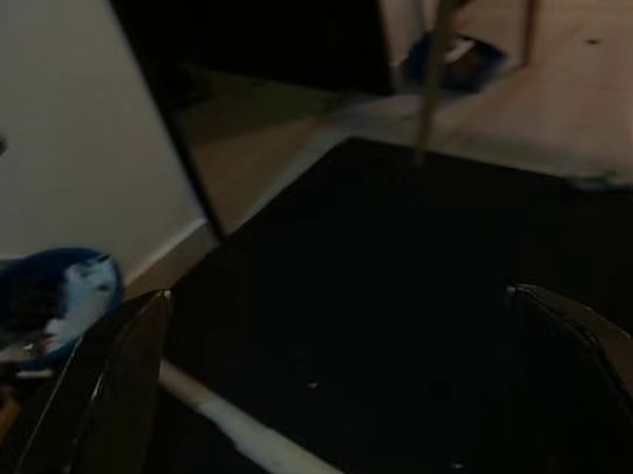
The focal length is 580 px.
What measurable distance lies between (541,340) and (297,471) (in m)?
0.957

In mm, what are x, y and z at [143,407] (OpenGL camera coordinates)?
(-28, -28, -92)

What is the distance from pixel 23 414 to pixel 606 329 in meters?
0.086

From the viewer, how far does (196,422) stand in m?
1.099

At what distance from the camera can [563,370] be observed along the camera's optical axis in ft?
0.295

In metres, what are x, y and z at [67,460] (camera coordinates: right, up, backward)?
(-0.030, -0.027, -0.068)

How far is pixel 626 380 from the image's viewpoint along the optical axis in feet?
0.258

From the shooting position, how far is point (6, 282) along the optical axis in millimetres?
1067

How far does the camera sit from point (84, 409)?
75 mm

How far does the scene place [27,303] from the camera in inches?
41.82

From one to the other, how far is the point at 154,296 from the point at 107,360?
29mm

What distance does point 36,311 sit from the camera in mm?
1064

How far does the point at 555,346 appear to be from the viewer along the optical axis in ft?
0.302

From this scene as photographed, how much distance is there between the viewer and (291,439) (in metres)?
1.027

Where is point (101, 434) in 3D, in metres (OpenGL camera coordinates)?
(-0.029, -0.027, -0.076)
